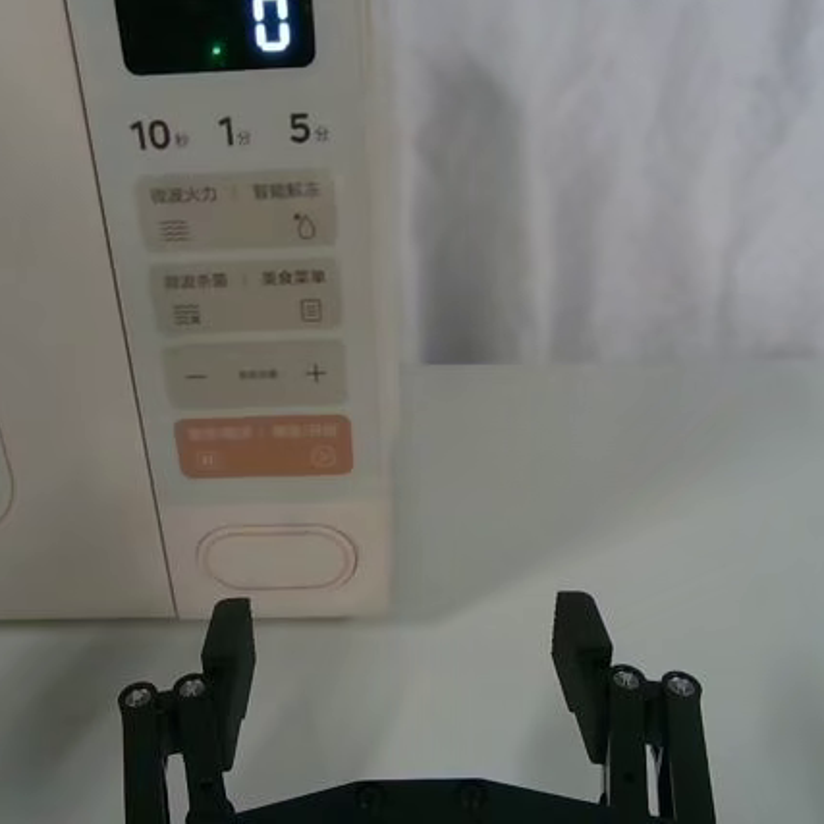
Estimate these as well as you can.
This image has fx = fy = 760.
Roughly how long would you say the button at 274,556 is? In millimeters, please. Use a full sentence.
The longest measurement of the button at 274,556 is around 56 mm.
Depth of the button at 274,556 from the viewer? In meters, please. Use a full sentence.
Measured from the camera, the button at 274,556 is 0.273 m away.
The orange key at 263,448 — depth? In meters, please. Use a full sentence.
From the lens, the orange key at 263,448 is about 0.254 m away.
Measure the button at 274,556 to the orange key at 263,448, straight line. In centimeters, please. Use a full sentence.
The 3D distance between the button at 274,556 and the orange key at 263,448 comes to 4.5 cm.
